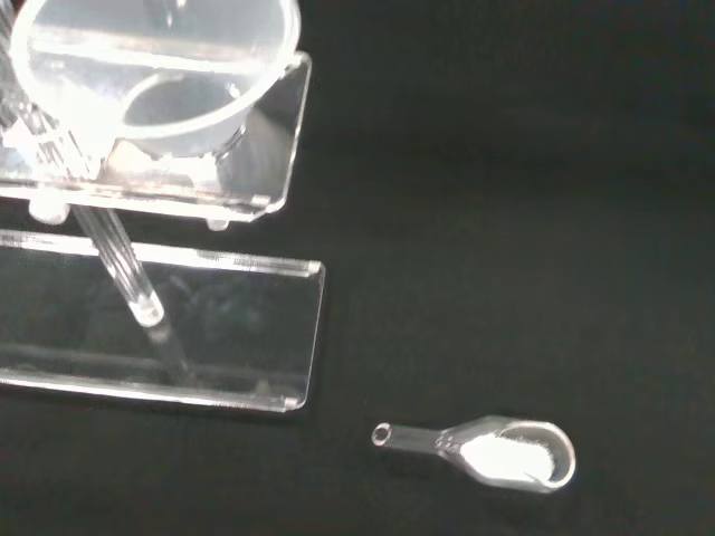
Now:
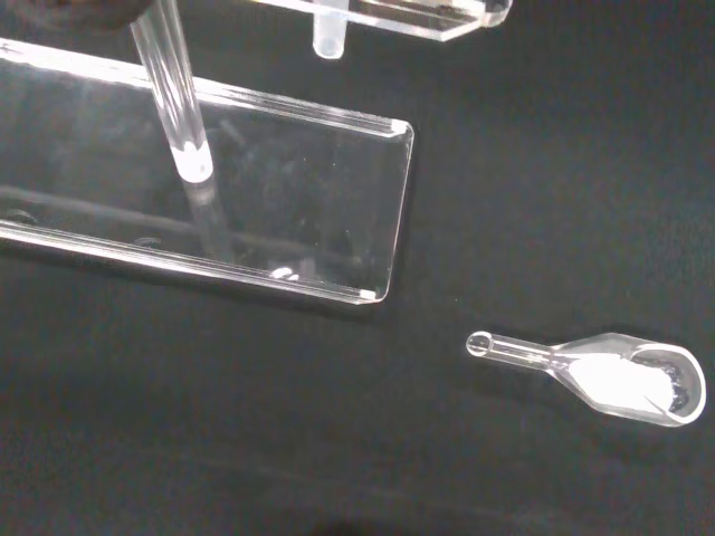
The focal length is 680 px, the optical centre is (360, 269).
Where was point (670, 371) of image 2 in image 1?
[546, 445]
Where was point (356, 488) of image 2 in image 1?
out of view
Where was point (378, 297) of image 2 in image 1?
[298, 404]
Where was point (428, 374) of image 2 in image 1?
[343, 465]
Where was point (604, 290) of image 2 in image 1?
[489, 382]
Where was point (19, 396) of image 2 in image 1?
[9, 510]
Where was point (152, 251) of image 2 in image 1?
[117, 383]
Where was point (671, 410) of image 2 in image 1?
[550, 479]
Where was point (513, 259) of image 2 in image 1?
[411, 363]
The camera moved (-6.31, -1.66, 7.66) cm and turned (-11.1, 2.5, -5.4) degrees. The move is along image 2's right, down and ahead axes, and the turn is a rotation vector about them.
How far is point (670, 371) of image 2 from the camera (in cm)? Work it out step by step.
In image 1: (546, 445)
Lens distortion: small
Corrected for the turn = (546, 445) rotated by (11.1, -2.5, 5.4) degrees = (498, 323)
Shift in x = 498 - 670 = -172 px
Pixels from centre = 498 - 360 = 138 px
Depth = (focal length * move right - pixels from centre * move ahead) / shift = (680 * (-6.31) - 138 * 7.66) / (-172) = (-4290.8 - 1057.08) / (-172) = -5347.88 / (-172) = 31.1 cm
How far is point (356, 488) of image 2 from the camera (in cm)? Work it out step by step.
In image 1: out of view, so can't triangulate
Estimated depth: about 28.9 cm
